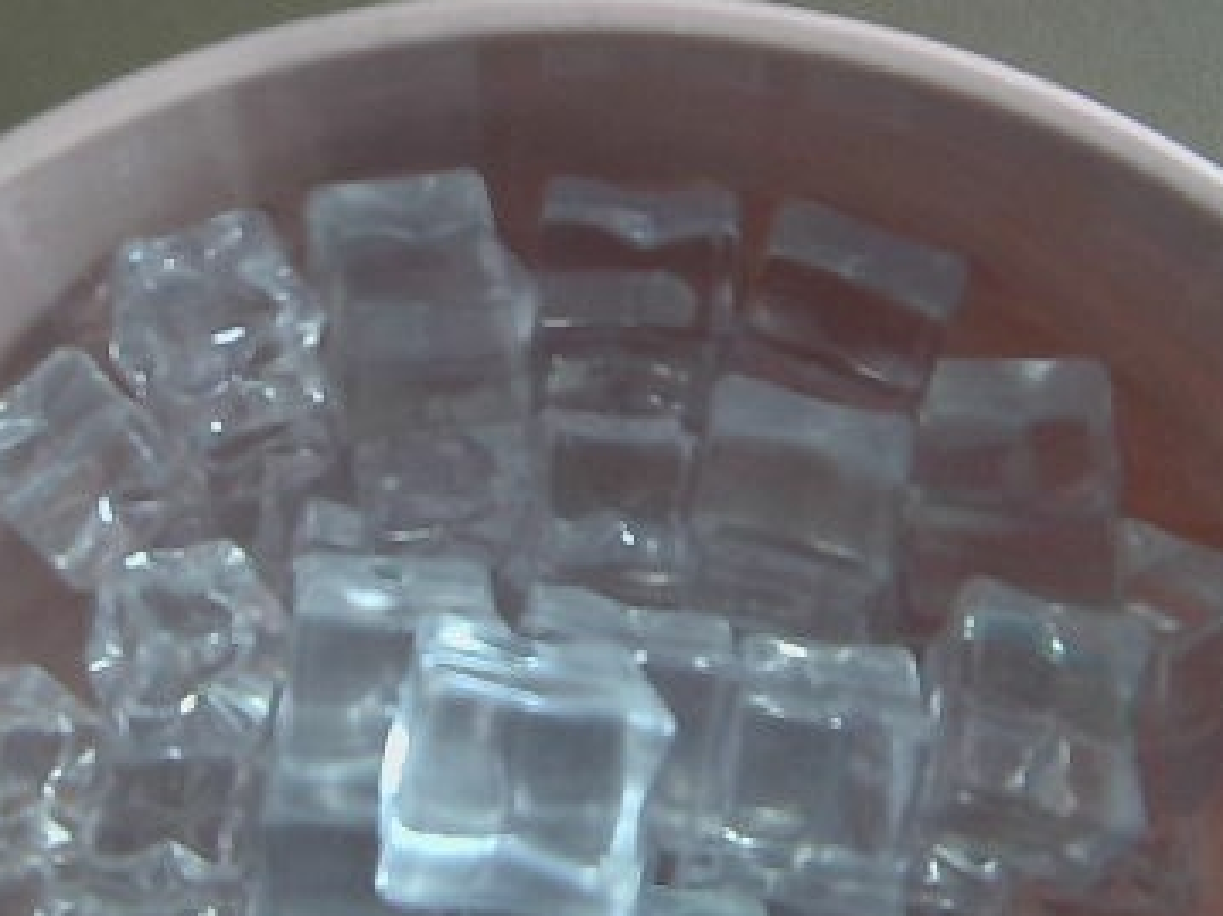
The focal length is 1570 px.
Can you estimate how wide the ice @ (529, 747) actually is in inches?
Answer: 1.1
